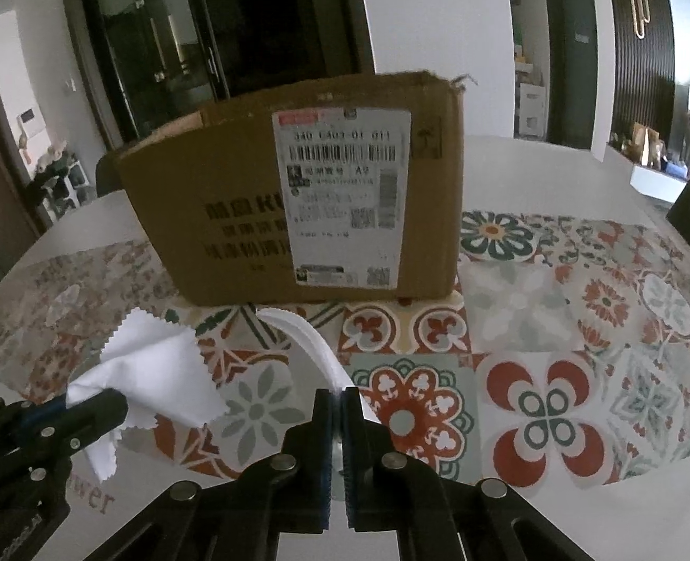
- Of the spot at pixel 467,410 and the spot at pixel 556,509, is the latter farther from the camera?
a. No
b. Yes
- a.
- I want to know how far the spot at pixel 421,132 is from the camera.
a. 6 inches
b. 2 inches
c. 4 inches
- a.
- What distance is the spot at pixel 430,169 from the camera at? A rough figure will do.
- 7 inches
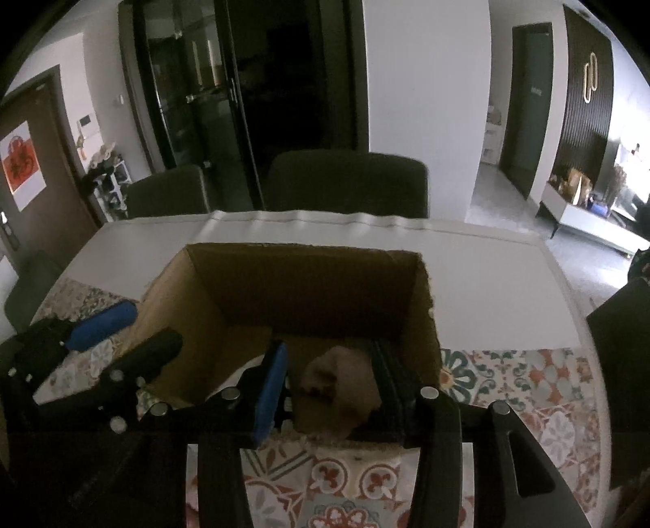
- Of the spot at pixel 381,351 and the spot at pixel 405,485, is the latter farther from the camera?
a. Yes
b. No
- a.
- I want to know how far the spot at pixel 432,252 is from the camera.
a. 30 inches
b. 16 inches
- b.
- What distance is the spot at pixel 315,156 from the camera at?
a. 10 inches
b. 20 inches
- b.
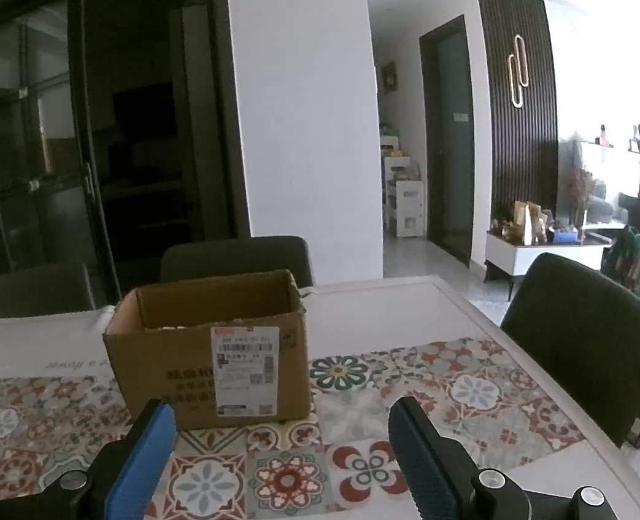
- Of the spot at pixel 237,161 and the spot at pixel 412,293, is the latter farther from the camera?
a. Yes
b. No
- b.
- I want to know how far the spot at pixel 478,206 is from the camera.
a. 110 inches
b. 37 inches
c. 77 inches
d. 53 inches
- a.
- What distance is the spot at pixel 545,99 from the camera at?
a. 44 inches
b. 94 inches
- b.
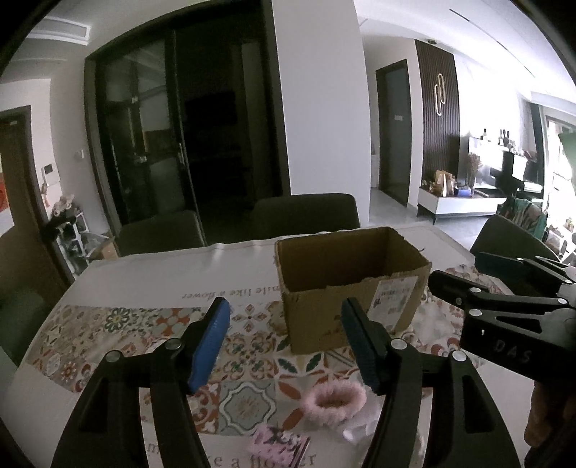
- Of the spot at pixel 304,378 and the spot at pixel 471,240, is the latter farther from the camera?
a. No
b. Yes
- b.
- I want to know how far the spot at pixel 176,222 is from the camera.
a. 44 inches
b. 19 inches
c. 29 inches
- c.
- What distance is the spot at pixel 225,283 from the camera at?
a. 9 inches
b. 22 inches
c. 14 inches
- b.
